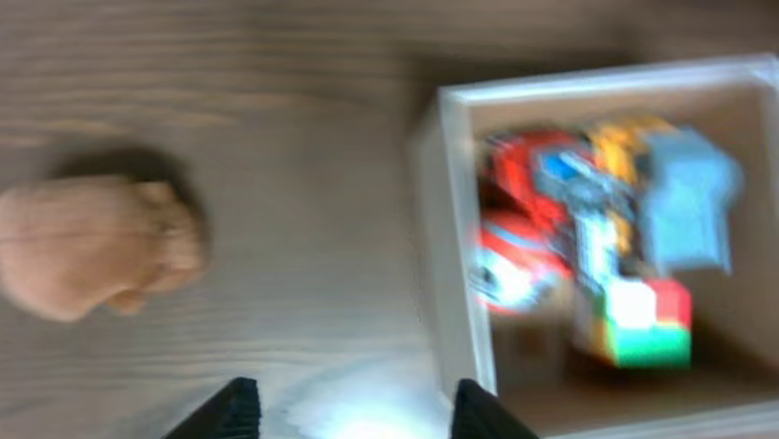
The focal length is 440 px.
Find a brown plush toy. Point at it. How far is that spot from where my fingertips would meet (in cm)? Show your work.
Where the fingertips would meet: pixel (343, 401), depth ≈ 9.5 cm
Brown plush toy: pixel (92, 237), depth ≈ 22.9 cm
Forward = object depth - fingertip depth = 22.9 - 9.5 = 13.4 cm
Right of the fingertips ≈ -13.2 cm
Down from the fingertips ≈ -3.8 cm
Distance = √(forward² + right² + down²) = √(13.4² + (-13.2)² + (-3.8)²) = 19.2 cm
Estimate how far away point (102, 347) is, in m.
0.31
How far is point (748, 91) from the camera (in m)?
0.25
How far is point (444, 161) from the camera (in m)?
0.24
